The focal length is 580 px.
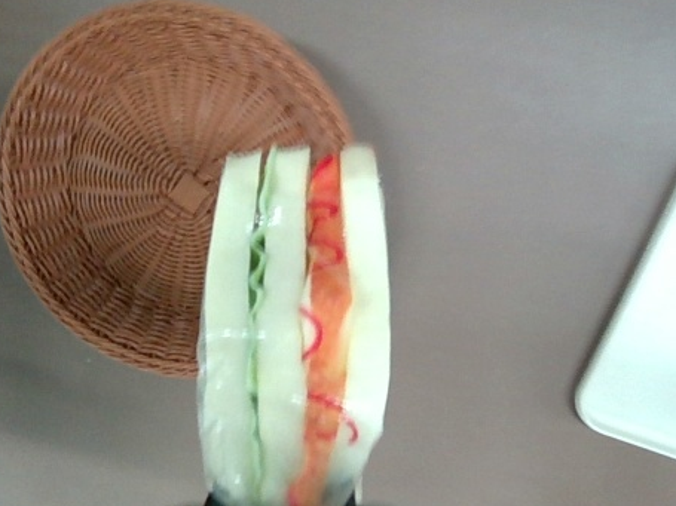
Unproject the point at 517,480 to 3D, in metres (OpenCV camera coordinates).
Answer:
(0.167, 0.211, 0.528)

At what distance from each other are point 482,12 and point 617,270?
0.236 meters

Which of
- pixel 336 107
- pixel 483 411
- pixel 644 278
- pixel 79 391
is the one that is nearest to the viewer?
pixel 336 107

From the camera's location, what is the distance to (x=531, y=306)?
0.485 metres

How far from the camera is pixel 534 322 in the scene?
0.488 m

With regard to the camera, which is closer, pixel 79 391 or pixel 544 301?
pixel 544 301

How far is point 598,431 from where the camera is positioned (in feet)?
1.635

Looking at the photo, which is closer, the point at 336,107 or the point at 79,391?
the point at 336,107

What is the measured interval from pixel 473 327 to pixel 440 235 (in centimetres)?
8.7

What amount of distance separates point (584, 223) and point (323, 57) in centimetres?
25.0

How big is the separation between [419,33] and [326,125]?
109 mm

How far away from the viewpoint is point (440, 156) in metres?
0.462

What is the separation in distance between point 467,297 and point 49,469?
44.8 cm

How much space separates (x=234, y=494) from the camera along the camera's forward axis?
125 mm

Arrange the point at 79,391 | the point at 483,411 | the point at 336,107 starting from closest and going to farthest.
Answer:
the point at 336,107
the point at 483,411
the point at 79,391

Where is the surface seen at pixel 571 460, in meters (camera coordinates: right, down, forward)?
(0.213, 0.190, 0.517)

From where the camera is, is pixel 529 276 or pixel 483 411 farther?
pixel 483 411

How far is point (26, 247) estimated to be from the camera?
47.2 centimetres

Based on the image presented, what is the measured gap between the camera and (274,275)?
156 mm

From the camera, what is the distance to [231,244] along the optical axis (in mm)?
164

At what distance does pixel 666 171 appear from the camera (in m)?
0.443

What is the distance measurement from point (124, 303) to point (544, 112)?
384 mm

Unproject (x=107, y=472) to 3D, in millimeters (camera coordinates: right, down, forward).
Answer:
(-228, 218, 581)
